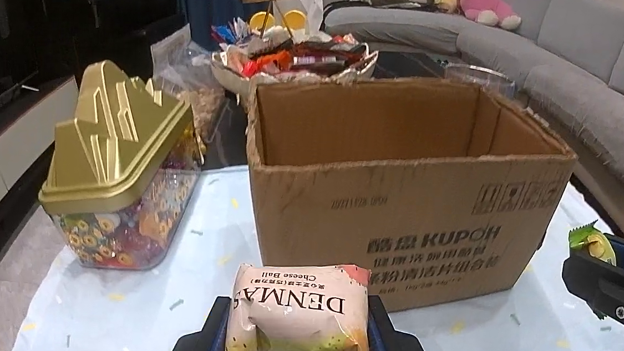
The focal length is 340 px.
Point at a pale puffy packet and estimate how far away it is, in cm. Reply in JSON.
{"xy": [289, 315], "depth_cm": 9.6}
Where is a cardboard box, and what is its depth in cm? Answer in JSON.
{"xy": [434, 185], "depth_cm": 18.5}
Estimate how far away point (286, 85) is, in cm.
28.4
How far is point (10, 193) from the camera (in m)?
0.947
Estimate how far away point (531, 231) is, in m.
0.223
